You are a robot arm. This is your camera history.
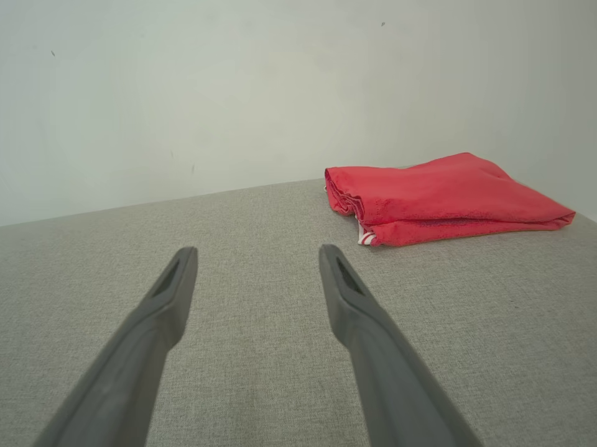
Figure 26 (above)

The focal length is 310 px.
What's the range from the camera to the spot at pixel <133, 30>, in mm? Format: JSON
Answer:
{"estimate_mm": 506}
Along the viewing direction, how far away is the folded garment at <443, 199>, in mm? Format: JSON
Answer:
{"estimate_mm": 303}
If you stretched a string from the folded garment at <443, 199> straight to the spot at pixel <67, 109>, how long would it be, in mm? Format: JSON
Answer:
{"estimate_mm": 646}
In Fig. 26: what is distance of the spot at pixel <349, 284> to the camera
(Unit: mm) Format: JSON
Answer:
{"estimate_mm": 95}
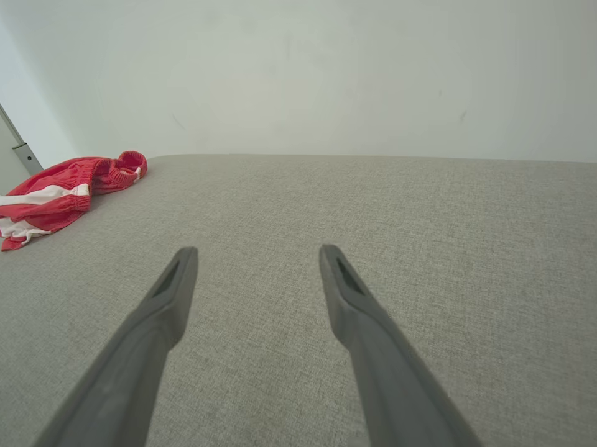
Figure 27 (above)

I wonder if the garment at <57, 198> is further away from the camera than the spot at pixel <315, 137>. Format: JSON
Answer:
{"estimate": false}
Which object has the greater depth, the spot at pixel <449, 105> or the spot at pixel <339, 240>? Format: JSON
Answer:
{"estimate": "spot at pixel <449, 105>"}
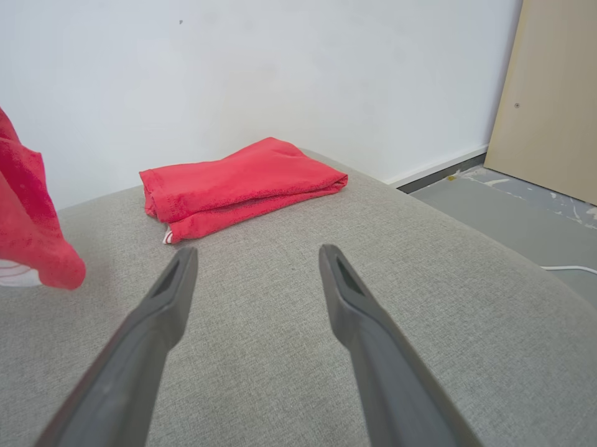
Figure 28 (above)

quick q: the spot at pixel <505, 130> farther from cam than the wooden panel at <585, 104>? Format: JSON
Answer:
{"estimate": true}
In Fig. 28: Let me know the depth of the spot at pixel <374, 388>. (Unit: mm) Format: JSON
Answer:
{"estimate_mm": 68}
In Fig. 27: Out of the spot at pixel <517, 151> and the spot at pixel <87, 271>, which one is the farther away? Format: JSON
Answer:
{"estimate": "spot at pixel <517, 151>"}
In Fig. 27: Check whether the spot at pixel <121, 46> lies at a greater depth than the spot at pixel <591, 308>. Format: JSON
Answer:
{"estimate": true}
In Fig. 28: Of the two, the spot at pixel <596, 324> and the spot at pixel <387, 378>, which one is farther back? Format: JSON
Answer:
{"estimate": "spot at pixel <596, 324>"}
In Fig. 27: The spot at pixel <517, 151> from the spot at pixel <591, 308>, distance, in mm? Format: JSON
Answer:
{"estimate_mm": 382}
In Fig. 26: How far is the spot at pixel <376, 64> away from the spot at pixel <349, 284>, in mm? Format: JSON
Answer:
{"estimate_mm": 575}
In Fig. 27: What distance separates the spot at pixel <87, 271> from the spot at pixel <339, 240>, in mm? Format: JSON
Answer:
{"estimate_mm": 236}
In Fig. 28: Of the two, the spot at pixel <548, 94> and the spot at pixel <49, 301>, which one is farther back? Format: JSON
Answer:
{"estimate": "spot at pixel <548, 94>"}
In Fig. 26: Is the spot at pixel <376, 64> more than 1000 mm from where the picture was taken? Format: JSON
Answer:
{"estimate": false}
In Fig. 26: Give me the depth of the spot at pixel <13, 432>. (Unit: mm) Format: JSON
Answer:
{"estimate_mm": 163}
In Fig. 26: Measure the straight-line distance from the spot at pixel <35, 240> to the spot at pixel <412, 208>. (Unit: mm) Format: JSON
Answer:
{"estimate_mm": 467}
